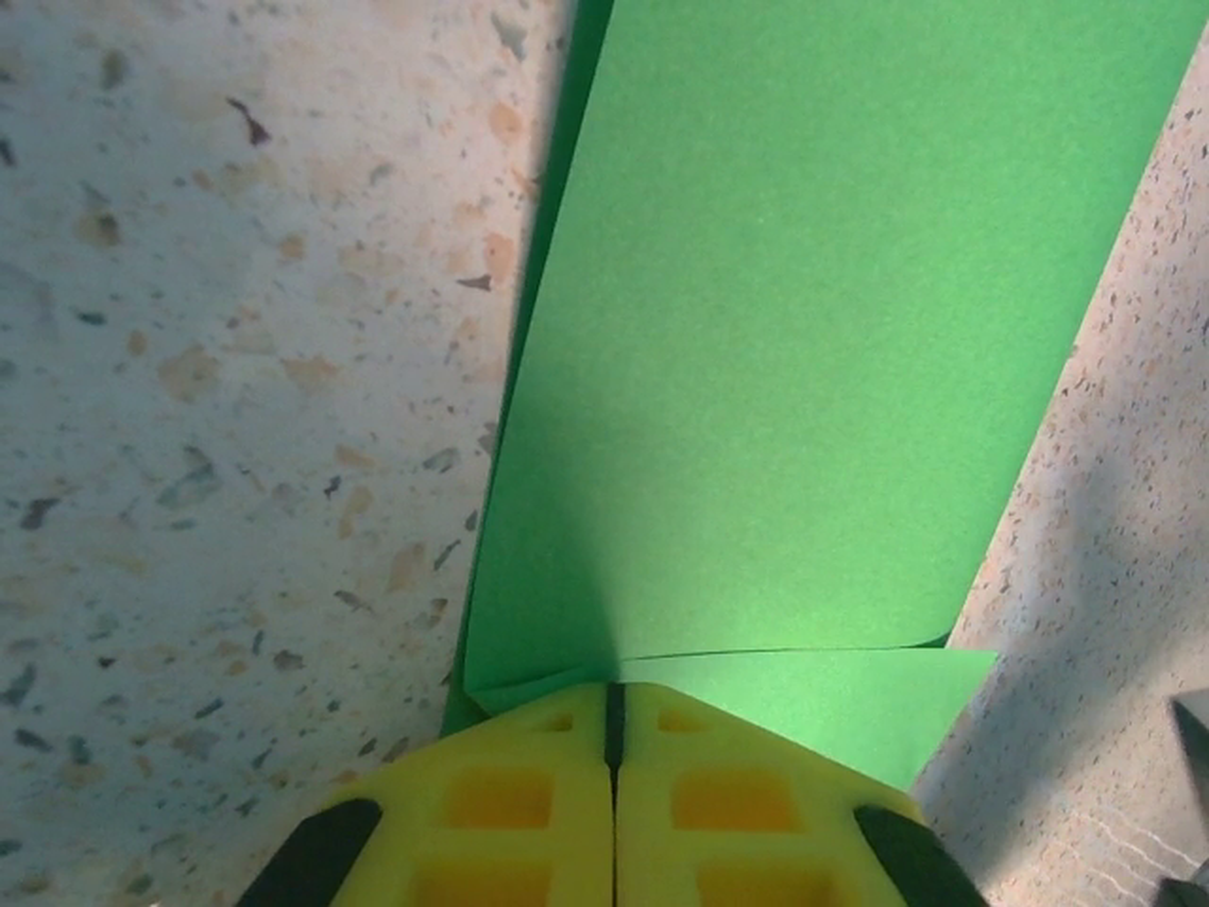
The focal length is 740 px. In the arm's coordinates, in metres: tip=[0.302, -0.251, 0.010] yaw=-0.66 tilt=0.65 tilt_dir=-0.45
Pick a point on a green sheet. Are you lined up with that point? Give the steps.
Green sheet: at (841, 216)
Going straight down, the gripper lands at: (608, 717)
Gap right in the picture: about 0.033 m
Gap up in the picture: about 0.061 m
Picture right, in the arm's axes = (cos(yaw), sin(yaw)) = (cos(-0.66), sin(-0.66)) = (0.790, -0.613)
Picture up, in the arm's axes = (-sin(yaw), cos(yaw)) = (0.613, 0.790)
Move = gap right * picture right + gap up * picture up = 0.033 * (0.790, -0.613) + 0.061 * (0.613, 0.790) = (0.063, 0.028) m
Goal = tip + move = (0.302, -0.251) + (0.063, 0.028) = (0.365, -0.223) m
Distance to move = sqrt(0.063^2 + 0.028^2) = 0.069 m
Lined up (within 0.02 m)? 0.069 >= 0.02, so no
